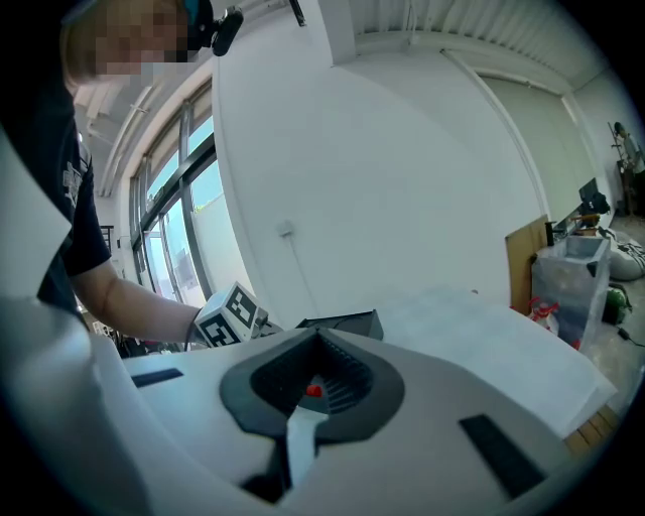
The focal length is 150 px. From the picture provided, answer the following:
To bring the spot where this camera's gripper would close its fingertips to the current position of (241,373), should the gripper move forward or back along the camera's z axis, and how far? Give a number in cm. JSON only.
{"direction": "back", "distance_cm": 5.8}

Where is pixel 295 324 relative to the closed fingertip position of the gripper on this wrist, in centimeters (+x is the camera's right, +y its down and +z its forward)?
(-16.2, 40.4, 83.7)

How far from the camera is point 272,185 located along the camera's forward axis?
90.0cm

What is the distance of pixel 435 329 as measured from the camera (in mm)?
298

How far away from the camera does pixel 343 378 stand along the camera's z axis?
0.069 meters

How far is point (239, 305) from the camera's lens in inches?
7.87

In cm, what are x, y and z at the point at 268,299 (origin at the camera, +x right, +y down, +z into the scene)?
(-35.2, 30.1, 96.3)

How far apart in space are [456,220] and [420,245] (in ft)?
0.880

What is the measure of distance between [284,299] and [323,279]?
29.5 centimetres

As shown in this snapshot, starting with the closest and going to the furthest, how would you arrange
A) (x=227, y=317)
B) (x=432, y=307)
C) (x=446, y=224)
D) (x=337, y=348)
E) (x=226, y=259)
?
(x=337, y=348), (x=227, y=317), (x=432, y=307), (x=446, y=224), (x=226, y=259)

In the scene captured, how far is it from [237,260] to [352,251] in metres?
1.107

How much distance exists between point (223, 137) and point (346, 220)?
1.268 m

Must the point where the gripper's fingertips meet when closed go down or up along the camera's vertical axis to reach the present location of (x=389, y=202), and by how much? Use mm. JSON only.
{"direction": "up", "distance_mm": 339}

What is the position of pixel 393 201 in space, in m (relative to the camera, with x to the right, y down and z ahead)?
(0.391, -0.292, 0.755)

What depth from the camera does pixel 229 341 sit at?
0.555 feet

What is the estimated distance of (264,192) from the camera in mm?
916

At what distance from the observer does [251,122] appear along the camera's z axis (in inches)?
35.35

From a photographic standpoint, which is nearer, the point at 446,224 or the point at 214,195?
the point at 446,224

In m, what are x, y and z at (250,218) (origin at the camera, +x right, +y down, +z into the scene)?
(-0.477, -0.246, 0.954)

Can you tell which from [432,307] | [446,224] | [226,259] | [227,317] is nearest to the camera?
[227,317]

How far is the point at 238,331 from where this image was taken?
17.0 centimetres

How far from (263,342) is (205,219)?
1889 millimetres

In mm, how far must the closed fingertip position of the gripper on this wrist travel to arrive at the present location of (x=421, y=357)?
74

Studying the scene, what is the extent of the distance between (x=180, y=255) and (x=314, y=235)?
6.293 ft

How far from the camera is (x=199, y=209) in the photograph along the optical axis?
1.456m

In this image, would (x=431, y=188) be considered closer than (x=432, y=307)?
No

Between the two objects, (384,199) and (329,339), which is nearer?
(329,339)
